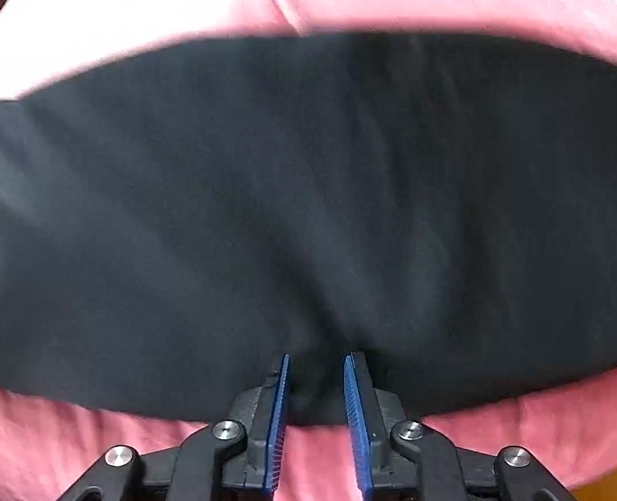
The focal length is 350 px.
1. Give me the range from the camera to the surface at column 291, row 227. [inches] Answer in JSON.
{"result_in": 5.5}
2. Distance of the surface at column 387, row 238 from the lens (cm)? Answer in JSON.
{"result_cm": 13.3}
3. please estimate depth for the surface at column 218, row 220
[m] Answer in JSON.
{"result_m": 0.143}
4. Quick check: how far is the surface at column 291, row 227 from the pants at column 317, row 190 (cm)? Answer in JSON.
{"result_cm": 1.9}
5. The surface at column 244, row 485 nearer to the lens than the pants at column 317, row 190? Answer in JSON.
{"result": true}
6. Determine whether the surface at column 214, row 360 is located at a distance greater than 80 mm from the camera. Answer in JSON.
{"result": true}
